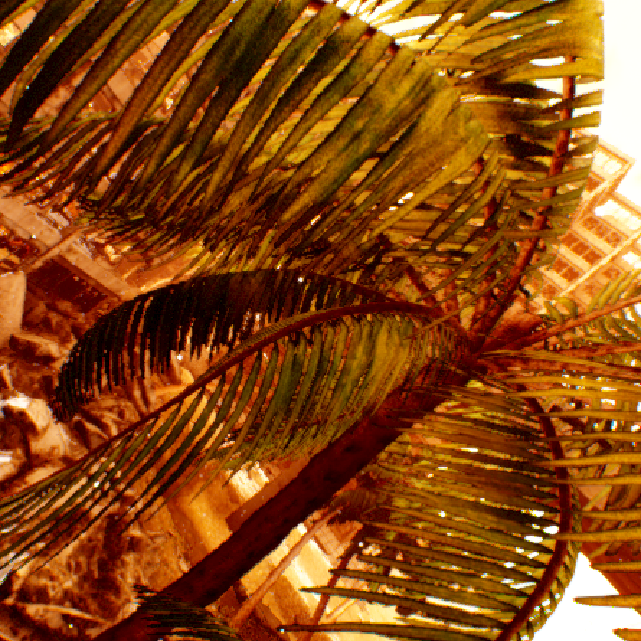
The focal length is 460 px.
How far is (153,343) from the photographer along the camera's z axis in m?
3.25

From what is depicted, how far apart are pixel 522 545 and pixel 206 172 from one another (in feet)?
8.98

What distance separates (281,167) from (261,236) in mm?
800

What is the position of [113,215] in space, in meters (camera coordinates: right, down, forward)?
(-2.41, -1.21, 5.09)

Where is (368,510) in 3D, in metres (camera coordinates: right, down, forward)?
(2.03, 8.54, 21.08)

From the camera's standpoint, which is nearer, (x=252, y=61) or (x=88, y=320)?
(x=252, y=61)

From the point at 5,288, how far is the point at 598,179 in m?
54.0

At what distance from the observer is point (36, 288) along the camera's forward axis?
63.4 ft

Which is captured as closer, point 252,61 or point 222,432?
point 252,61

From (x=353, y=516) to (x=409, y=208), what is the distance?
2240 centimetres

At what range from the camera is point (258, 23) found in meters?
1.54

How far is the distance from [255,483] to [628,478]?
128 feet

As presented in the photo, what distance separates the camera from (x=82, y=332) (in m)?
20.8

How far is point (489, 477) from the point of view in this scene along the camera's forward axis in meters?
2.24

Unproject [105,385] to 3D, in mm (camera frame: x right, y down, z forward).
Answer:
(-9161, 2764, 18717)

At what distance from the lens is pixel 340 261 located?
3.77 m

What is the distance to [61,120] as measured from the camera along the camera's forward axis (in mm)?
1618

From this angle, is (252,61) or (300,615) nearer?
(252,61)

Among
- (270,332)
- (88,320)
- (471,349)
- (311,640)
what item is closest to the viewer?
(270,332)

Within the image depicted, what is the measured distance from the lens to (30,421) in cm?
1251

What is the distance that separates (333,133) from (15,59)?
115cm

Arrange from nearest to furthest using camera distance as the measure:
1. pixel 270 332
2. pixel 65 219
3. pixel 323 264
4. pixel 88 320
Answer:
pixel 270 332
pixel 323 264
pixel 65 219
pixel 88 320

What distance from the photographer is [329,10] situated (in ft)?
5.28
